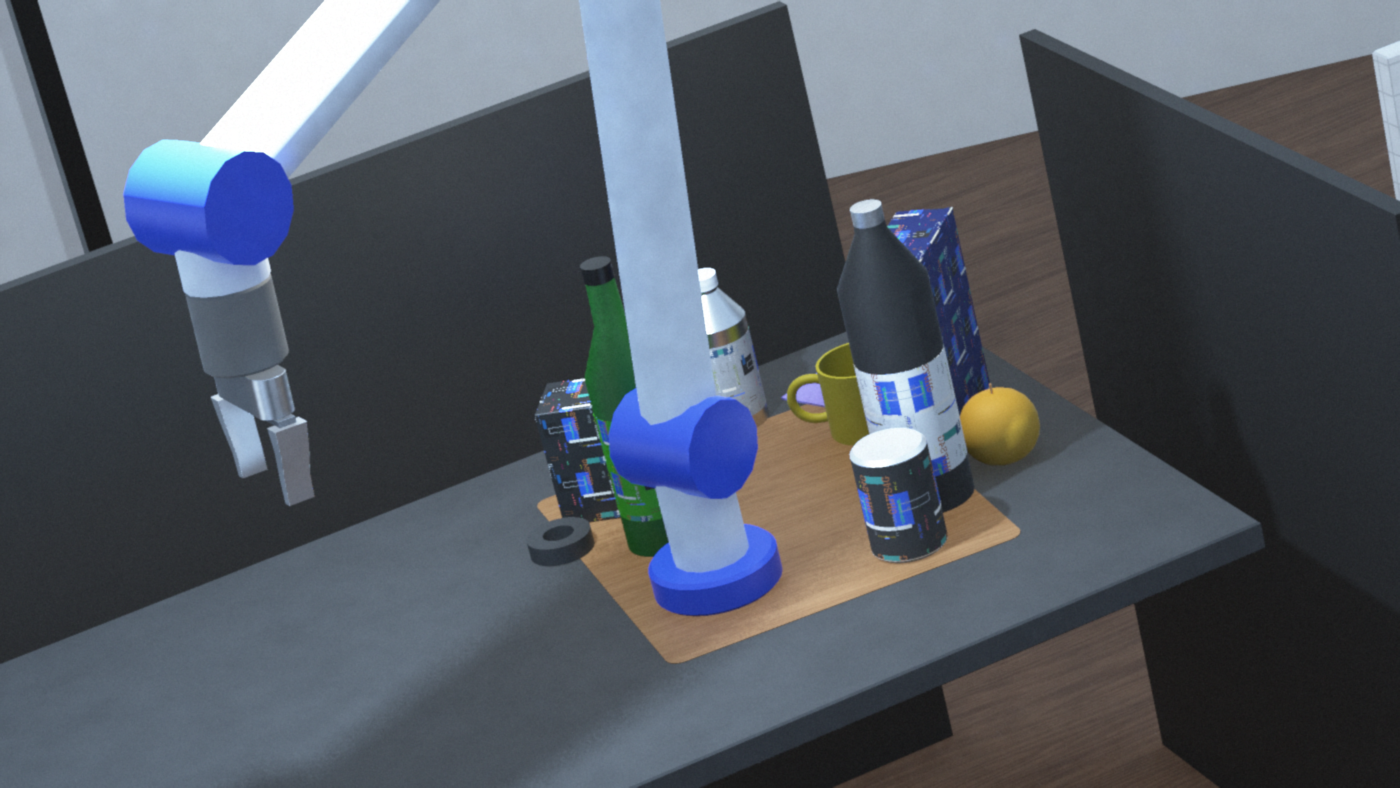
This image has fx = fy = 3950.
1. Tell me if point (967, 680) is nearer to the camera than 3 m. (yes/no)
no
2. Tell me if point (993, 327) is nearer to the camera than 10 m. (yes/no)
yes
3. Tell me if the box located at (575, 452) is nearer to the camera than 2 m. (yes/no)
no
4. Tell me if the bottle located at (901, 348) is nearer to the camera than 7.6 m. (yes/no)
yes
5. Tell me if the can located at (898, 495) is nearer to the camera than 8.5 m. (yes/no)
yes
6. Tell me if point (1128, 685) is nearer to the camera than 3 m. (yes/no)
no
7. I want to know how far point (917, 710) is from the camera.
Estimated at 4.70 m.
